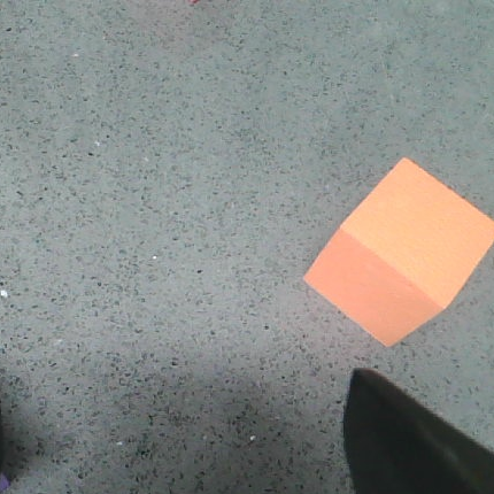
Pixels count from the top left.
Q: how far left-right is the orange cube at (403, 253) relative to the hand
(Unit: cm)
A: 10.5 cm to the right
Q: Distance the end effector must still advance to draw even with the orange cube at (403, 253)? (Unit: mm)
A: about 156 mm
